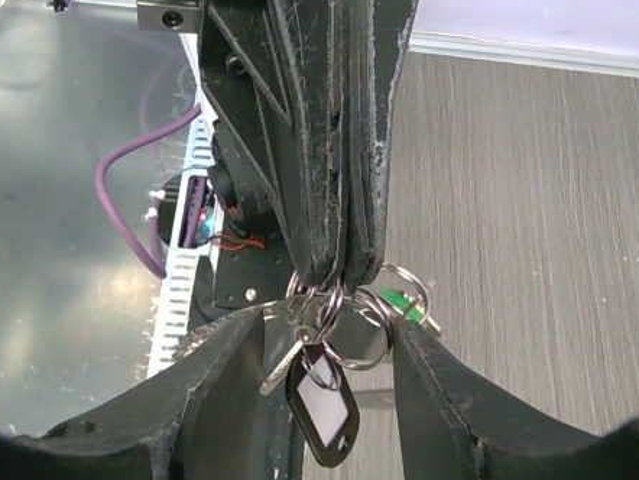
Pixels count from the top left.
Q1. Jaw opening for the black-framed white tag? [inches] Number only.
A1. 0.7

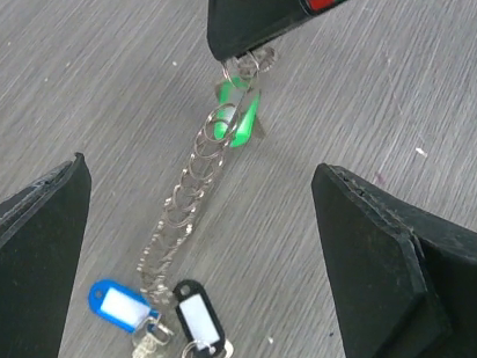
Q2. Jaw opening for the blue-tagged key? [inches] Number only.
A2. 0.9

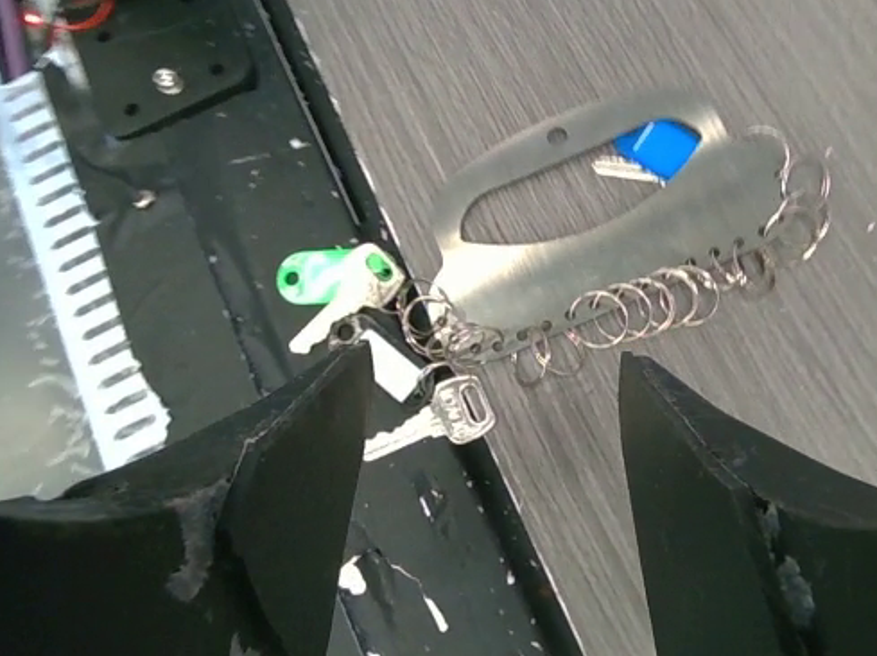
Q3. Jaw opening for the blue key at pixel x=664, y=144? [inches] Number only.
A3. 0.9

